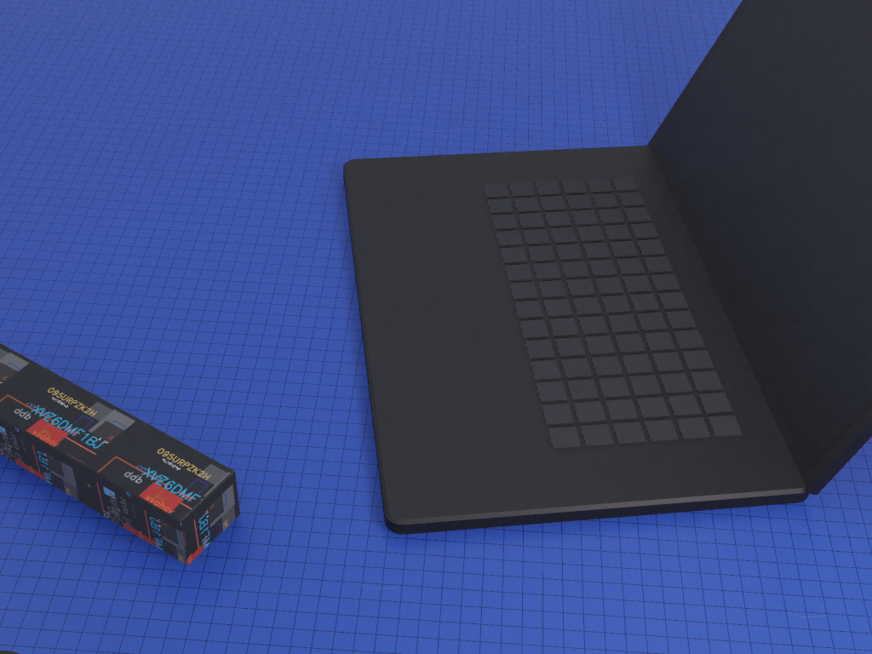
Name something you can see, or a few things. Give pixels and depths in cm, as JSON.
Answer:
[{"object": "laptop", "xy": [633, 298], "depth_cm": 81.1}]

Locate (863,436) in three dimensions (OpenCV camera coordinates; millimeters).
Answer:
(228, 58, 666)

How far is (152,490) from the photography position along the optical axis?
0.65 m

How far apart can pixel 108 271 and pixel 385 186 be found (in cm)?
20.4

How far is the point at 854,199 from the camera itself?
71.6 centimetres

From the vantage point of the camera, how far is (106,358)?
77.4 cm

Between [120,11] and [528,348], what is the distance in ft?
1.86

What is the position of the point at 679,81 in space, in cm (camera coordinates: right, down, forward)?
(20.5, -20.6, 104.9)

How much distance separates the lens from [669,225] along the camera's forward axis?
87.4cm

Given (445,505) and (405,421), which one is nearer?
(445,505)

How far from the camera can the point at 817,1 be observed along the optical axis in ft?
2.62

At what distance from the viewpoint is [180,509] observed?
63.7 cm

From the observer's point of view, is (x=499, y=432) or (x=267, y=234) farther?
(x=267, y=234)

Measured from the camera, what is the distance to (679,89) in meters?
1.04

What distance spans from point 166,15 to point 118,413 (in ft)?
1.77

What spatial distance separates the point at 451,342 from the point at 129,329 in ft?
0.68

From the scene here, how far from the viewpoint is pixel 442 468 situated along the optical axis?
2.281ft

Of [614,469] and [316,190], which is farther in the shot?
[316,190]
